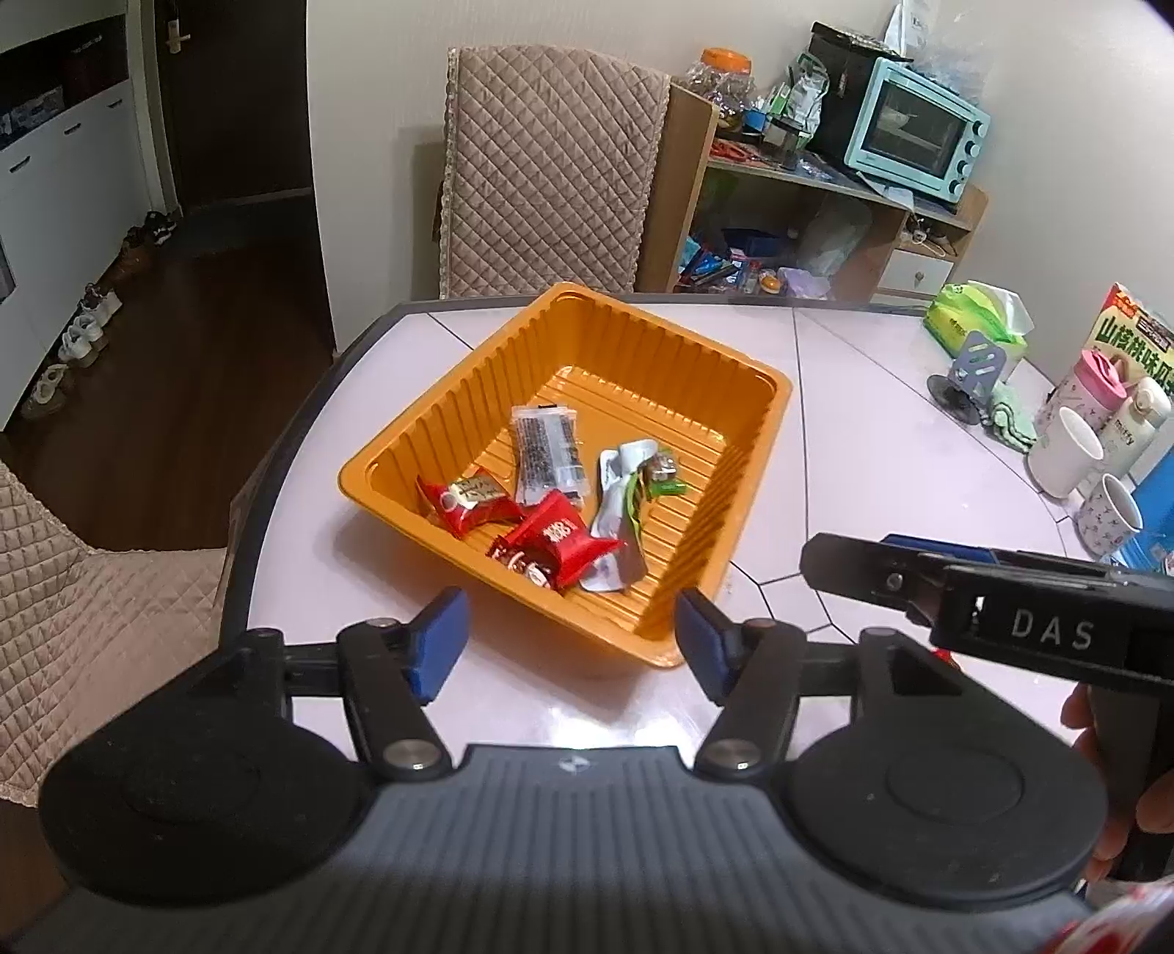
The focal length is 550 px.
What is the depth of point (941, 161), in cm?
102.0
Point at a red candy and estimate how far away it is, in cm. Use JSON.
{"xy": [552, 528], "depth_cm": 33.1}
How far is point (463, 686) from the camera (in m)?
0.29
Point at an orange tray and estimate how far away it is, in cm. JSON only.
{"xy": [637, 376], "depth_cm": 46.1}
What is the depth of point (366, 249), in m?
1.25
